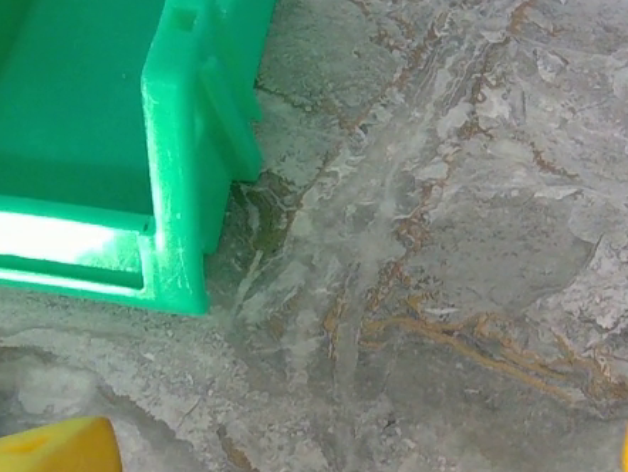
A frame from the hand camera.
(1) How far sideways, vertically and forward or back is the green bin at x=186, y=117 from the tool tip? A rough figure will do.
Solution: 4 centimeters to the left, 4 centimeters up and 6 centimeters forward
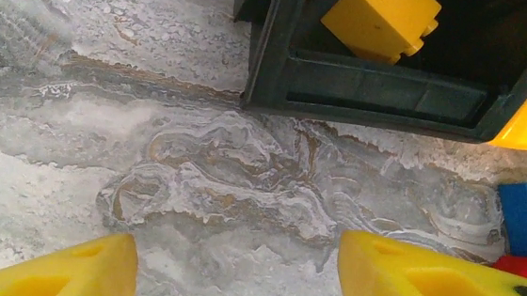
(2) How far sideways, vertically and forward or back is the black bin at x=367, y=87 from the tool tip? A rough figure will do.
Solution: 5 centimeters to the right, 2 centimeters up and 7 centimeters forward
